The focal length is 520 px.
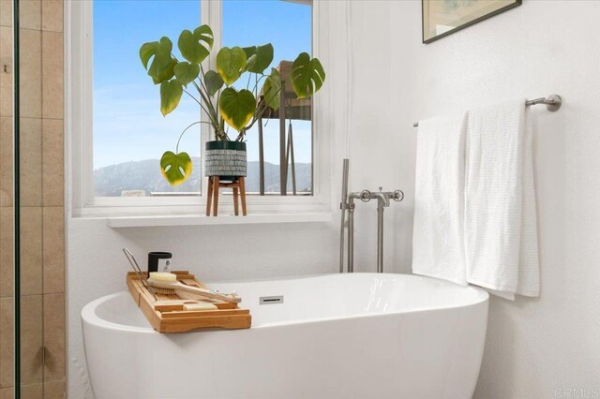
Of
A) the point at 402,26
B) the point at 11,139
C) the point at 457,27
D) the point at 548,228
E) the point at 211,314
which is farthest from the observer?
the point at 402,26

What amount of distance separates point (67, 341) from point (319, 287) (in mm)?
1060

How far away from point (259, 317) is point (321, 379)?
70cm

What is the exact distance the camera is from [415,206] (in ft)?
7.84

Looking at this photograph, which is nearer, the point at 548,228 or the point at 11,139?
the point at 11,139

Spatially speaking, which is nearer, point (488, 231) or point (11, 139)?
point (11, 139)

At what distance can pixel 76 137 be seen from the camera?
7.23 ft

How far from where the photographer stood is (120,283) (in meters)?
2.18

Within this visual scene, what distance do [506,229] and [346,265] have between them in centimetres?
94

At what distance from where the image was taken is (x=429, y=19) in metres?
2.46

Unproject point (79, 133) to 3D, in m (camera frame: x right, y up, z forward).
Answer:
(-0.94, 0.28, 2.21)

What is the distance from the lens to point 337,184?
8.69ft

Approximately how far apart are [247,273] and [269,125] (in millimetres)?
752

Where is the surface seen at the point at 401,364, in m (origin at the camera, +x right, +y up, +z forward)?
(0.32, -0.53, 1.66)

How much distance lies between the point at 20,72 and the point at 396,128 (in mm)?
2091

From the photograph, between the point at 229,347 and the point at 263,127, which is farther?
the point at 263,127

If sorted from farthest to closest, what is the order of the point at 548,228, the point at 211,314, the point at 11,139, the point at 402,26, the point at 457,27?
1. the point at 402,26
2. the point at 457,27
3. the point at 548,228
4. the point at 211,314
5. the point at 11,139

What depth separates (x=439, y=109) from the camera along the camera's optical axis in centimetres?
242

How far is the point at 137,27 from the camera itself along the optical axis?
2.36 metres

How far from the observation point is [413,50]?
8.55 feet

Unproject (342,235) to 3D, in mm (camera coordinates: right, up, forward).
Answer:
(203, -172, 2473)

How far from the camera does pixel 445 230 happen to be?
221 cm

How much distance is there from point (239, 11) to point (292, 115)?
57cm
